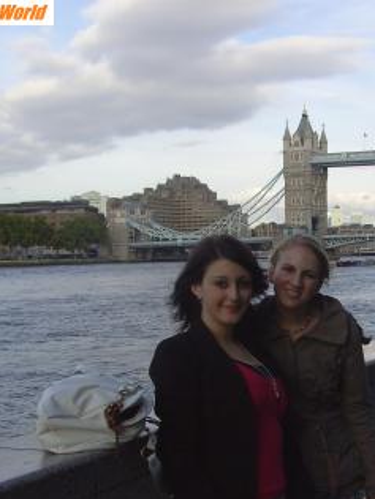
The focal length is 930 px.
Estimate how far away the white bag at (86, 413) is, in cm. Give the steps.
Endpoints: (36, 411), (150, 411)
True size ≈ 18.0 cm
Size in pixels = 150 - 36 = 114 px
Distance = focal length · true size / size in pixels = 930 · 18.0 / 114 = 146.8 cm
